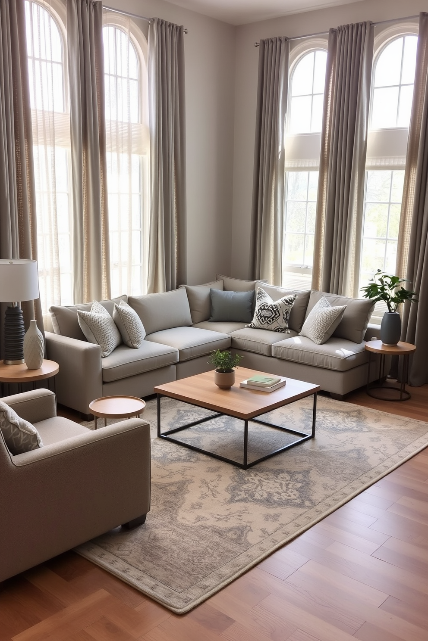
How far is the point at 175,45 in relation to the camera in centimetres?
635

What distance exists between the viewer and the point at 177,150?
6.58m

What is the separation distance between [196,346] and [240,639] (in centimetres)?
352

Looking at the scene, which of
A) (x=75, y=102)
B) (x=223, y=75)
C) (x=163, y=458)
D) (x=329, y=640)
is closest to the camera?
(x=329, y=640)

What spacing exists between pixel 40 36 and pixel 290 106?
3.00 m

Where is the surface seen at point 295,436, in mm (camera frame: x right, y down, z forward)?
(663, 944, 4758)

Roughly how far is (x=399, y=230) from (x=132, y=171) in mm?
2871

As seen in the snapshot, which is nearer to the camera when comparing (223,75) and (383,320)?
(383,320)

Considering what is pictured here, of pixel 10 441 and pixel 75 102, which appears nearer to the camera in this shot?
pixel 10 441

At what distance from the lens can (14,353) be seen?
4766mm

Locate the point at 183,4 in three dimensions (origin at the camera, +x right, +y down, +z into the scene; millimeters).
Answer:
(-338, -3465, 6398)

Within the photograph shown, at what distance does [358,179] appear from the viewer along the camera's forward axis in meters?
6.27

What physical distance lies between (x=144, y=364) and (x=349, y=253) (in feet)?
8.77

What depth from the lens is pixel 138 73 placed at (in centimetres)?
613

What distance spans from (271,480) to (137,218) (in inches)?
136

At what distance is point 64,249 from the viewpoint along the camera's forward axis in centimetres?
565

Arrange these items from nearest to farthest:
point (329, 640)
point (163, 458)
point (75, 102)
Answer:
point (329, 640) < point (163, 458) < point (75, 102)

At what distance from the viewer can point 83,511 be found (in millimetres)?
2980

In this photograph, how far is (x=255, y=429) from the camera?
4.93 meters

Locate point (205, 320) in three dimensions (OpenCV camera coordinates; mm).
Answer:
(-98, 3, 6773)

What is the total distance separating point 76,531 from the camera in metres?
2.97

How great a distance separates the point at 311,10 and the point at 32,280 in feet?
14.5

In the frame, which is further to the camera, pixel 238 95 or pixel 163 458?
pixel 238 95
